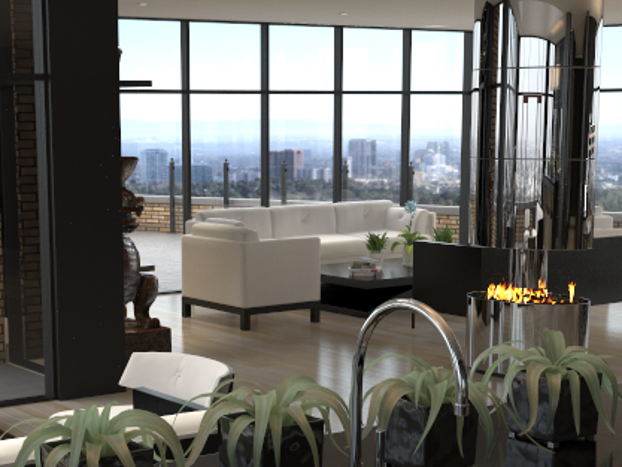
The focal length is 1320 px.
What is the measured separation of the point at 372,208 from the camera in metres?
14.6

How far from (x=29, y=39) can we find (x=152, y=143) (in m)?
5.19

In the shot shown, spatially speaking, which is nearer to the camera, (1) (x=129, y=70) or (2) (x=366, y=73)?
(1) (x=129, y=70)

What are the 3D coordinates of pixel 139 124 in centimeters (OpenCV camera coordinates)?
(-171, -107, 1316)

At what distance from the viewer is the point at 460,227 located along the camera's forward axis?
52.3 ft

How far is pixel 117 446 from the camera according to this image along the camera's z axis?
2.16 meters

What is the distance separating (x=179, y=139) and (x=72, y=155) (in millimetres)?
5274

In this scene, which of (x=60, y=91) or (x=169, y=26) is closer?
(x=60, y=91)

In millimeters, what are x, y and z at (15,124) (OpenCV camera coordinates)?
(-1813, -666, 8077)

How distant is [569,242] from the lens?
887 centimetres

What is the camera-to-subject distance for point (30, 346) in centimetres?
822

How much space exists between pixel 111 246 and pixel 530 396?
588 centimetres

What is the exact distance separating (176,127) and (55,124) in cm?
532

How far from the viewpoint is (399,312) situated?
1215cm

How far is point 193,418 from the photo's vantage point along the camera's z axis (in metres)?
4.34

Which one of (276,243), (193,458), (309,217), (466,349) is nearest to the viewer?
(193,458)

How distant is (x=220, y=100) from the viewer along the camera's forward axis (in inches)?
541

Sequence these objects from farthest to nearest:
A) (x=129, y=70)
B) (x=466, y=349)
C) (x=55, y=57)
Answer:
(x=129, y=70)
(x=466, y=349)
(x=55, y=57)

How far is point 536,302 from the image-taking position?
909 cm

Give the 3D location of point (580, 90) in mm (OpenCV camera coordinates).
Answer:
(1734, -910, 8793)

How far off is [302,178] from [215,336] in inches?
157

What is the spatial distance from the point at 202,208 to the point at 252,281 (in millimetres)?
2759

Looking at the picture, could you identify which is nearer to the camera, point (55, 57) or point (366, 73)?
point (55, 57)
